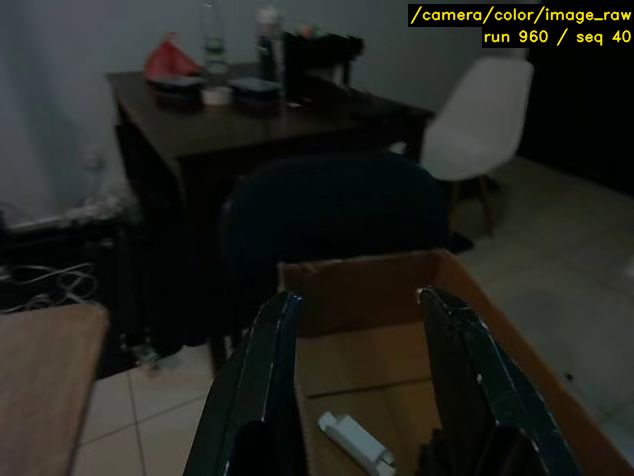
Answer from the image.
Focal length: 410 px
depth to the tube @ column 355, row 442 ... 57 cm
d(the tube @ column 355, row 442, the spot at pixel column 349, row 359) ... 16 cm
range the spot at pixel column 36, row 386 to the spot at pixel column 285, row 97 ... 100 cm
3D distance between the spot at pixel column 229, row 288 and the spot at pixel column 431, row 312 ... 59 cm
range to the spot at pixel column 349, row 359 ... 72 cm
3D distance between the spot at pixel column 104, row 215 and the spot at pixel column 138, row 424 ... 83 cm
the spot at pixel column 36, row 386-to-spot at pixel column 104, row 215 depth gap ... 124 cm
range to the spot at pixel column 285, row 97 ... 117 cm
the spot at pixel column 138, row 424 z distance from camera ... 106 cm
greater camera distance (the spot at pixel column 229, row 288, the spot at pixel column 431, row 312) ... the spot at pixel column 229, row 288
